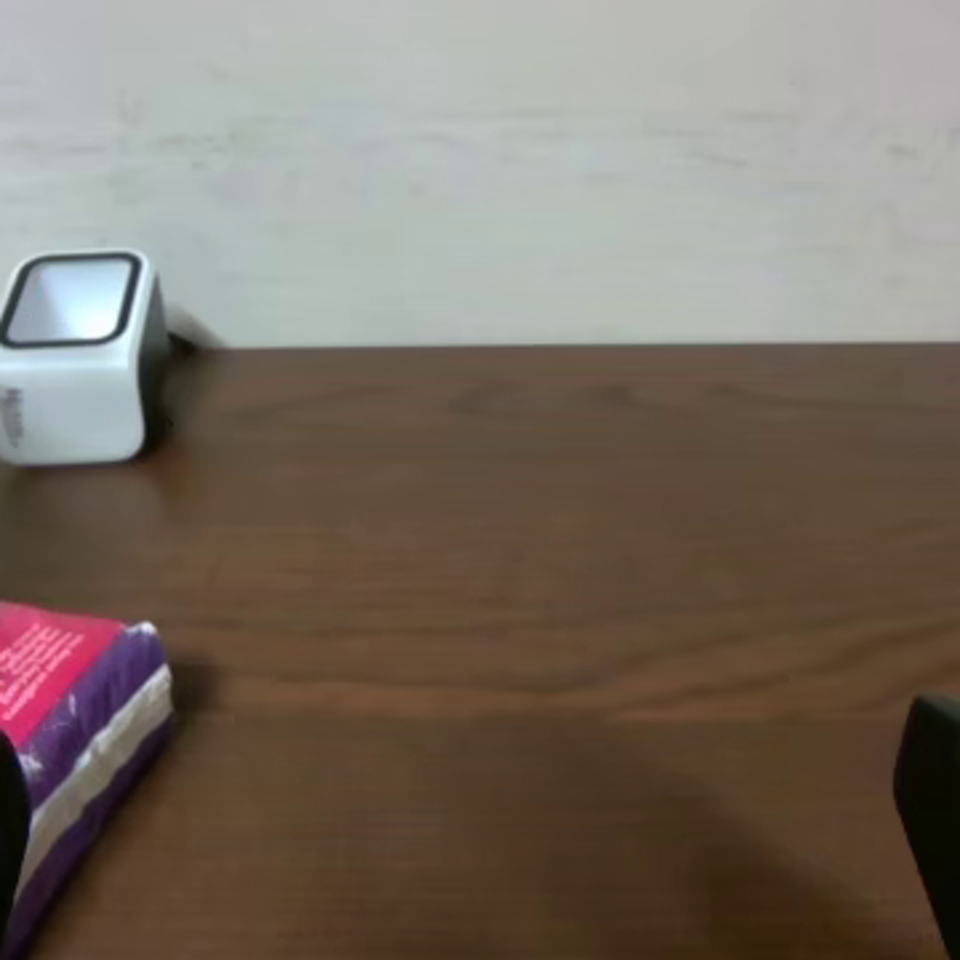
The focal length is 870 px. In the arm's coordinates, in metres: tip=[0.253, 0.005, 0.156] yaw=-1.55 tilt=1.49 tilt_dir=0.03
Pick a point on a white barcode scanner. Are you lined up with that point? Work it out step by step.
White barcode scanner: at (70, 364)
Where the gripper would land if lowered vertically: below the image
Offset right in the image ≈ -0.201 m
Offset up in the image ≈ 0.358 m
Image right, in the arm's axes = (cos(yaw), sin(yaw)) = (cos(-1.55), sin(-1.55)) = (0.021, -1.000)
Image up, in the arm's axes = (-sin(yaw), cos(yaw)) = (1.000, 0.021)
Move = offset right × image right + offset up × image up = -0.201 × (0.021, -1.000) + 0.358 × (1.000, 0.021) = (0.354, 0.209) m
Target = tip + move = (0.253, 0.005) + (0.354, 0.209) = (0.607, 0.214) m
Length of the move = √(0.354² + 0.209²) = 0.411 m
Lined up (within 0.02 m)? 0.411 ≥ 0.02, so no
